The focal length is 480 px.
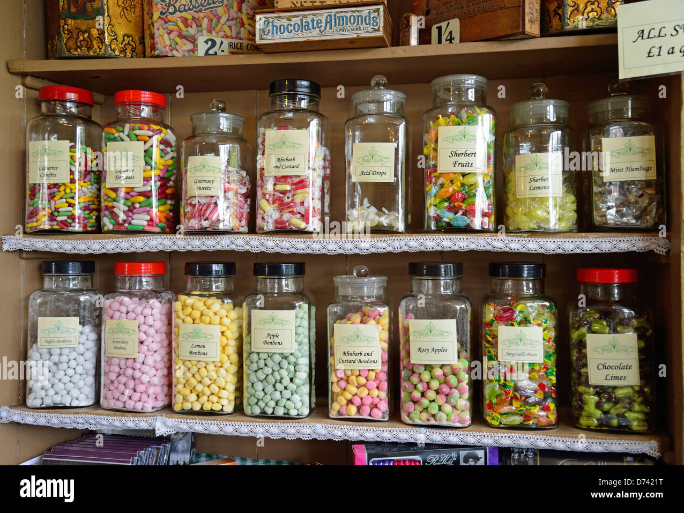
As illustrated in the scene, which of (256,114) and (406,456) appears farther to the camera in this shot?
(256,114)

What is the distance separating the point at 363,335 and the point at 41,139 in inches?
38.2

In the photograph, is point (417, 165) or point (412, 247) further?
point (417, 165)

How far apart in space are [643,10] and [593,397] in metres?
0.83

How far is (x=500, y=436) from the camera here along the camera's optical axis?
1.07 meters

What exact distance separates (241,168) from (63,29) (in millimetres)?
593

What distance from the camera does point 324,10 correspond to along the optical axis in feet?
3.63

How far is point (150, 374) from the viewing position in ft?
3.98

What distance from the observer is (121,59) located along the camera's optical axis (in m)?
1.24

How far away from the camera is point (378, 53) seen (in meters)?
1.14

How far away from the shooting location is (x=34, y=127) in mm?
1260

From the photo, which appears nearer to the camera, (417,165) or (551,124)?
(551,124)

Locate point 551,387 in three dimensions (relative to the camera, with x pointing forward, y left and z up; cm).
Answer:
(108, -47, -29)

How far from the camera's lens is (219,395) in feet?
3.87

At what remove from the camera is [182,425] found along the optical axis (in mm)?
1178

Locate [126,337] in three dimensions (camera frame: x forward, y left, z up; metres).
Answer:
(1.21, 0.54, -0.20)

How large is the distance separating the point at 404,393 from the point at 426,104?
781mm

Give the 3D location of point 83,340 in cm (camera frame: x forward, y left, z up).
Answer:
(126, 68, -22)

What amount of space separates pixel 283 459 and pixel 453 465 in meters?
0.53

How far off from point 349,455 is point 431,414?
38 cm

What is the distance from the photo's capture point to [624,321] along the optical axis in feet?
3.48
